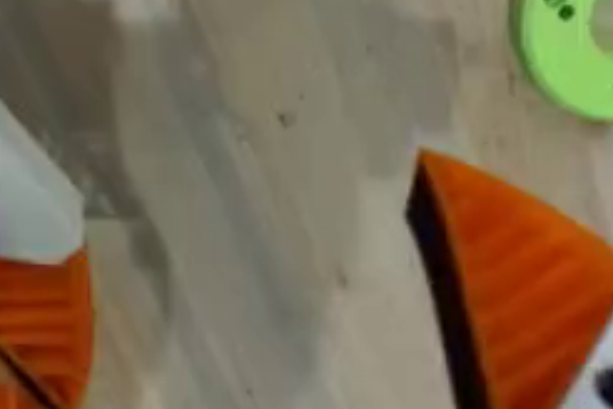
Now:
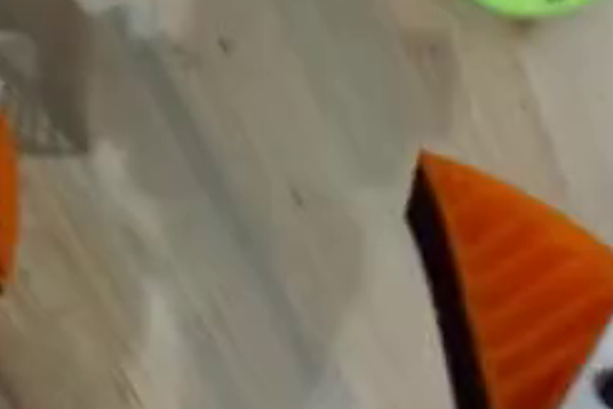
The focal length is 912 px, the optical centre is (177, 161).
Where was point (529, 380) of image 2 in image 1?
on the gripper
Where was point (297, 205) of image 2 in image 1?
[341, 286]
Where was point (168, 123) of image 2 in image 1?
[215, 193]
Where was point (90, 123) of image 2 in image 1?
[137, 188]
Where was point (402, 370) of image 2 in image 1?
out of view
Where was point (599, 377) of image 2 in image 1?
on the gripper
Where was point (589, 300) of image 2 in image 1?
on the gripper
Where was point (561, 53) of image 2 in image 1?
out of view
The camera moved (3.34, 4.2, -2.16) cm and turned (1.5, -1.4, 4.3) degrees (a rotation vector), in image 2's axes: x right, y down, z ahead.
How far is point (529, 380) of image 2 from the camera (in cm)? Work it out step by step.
Same point in image 1: it moves with the camera, so can't triangulate
Estimated depth ≈ 12.7 cm
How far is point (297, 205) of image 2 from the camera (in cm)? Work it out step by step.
Same point in image 1: (341, 286)
Lens distortion: small
With the camera's turn undone = (341, 286) rotated by (-1.5, 1.4, -4.3) degrees = (375, 297)
Parallax in y = 297 - 205 = 92 px
Pixels from centre = 297 - 161 = 136 px
Depth = (focal length · move down - pixels from centre · move ahead) / parallax = (912 · 4.2 - 136 · (-2.16)) / 92 = (3830.4 - (-293.76)) / 92 = 4124.16 / 92 = 44.8 cm
